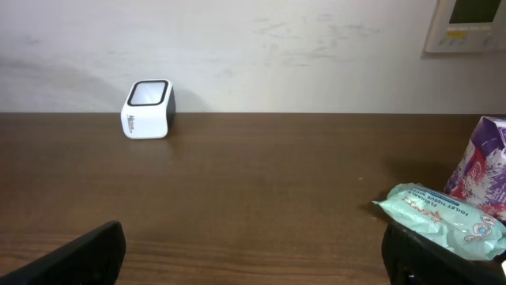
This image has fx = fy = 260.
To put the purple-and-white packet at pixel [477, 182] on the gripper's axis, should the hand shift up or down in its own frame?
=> down
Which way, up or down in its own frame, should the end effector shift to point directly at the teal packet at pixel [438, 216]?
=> down
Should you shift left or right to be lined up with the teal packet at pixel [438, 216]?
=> right
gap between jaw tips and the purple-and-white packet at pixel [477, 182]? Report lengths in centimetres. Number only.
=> 31.3
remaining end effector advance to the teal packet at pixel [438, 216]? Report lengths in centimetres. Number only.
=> 15.7
